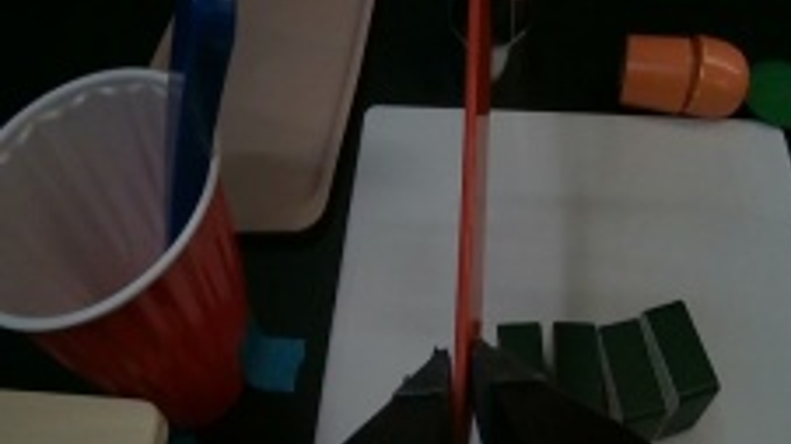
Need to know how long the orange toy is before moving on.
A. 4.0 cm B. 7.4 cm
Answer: B
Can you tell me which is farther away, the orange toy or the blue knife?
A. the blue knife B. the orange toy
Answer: B
